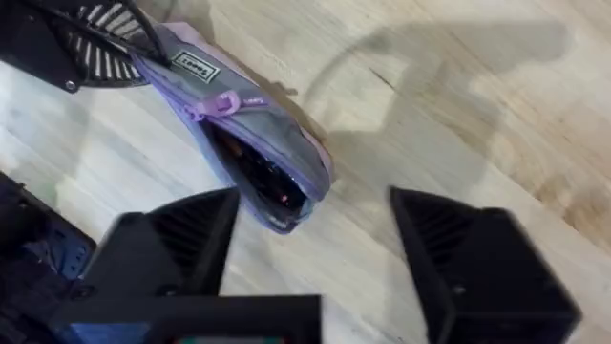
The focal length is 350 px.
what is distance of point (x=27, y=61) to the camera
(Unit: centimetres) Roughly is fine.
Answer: The depth is 23 centimetres.
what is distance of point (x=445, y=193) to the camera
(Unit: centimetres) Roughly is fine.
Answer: The depth is 35 centimetres.
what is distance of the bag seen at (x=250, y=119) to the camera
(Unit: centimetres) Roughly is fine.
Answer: The depth is 28 centimetres.
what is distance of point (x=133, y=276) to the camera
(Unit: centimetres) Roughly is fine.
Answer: The depth is 12 centimetres.
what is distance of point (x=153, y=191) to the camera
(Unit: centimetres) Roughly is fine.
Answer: The depth is 42 centimetres.
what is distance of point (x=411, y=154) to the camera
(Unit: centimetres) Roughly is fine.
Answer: The depth is 34 centimetres.
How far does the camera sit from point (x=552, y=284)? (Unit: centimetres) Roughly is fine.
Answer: Roughly 11 centimetres from the viewpoint.
